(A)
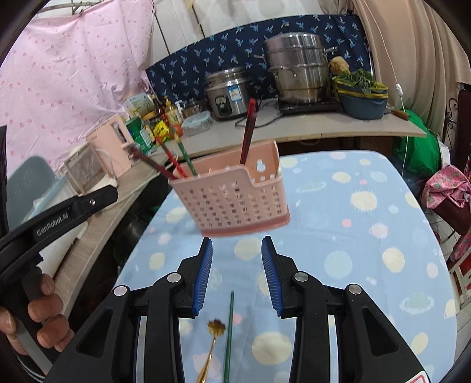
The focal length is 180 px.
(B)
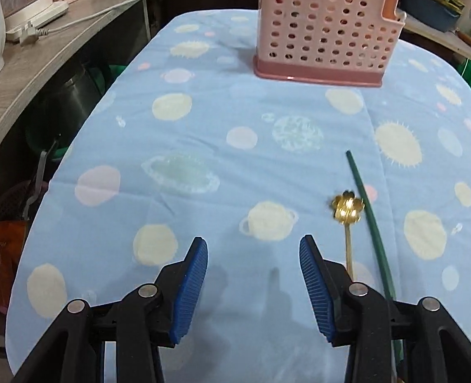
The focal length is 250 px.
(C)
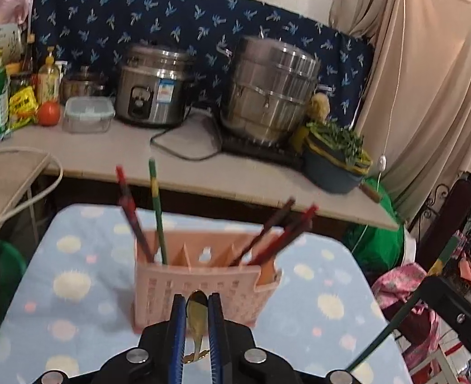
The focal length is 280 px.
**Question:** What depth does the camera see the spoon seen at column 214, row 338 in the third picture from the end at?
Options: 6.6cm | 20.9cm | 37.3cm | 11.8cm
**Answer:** 20.9cm

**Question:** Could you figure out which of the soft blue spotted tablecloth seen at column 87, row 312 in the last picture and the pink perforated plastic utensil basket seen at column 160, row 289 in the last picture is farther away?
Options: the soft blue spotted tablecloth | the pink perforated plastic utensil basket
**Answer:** the soft blue spotted tablecloth

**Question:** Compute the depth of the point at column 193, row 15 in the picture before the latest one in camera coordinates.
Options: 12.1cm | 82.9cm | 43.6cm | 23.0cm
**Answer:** 43.6cm

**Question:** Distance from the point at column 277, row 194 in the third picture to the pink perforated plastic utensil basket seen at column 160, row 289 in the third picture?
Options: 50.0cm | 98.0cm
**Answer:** 50.0cm

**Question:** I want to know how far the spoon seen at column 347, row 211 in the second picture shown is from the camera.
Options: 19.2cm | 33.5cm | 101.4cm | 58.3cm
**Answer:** 19.2cm

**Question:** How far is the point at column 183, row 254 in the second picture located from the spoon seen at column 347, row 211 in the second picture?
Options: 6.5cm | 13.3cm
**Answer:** 13.3cm

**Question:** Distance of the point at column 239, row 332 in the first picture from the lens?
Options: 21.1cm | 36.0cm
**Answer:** 21.1cm

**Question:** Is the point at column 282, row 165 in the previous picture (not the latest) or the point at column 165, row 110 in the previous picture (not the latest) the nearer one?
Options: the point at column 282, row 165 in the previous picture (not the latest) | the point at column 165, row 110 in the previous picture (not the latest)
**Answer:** the point at column 282, row 165 in the previous picture (not the latest)

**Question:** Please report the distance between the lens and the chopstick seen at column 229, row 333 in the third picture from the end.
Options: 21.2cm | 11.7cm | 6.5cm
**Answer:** 21.2cm

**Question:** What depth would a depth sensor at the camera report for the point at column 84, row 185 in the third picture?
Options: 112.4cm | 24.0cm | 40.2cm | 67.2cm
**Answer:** 67.2cm

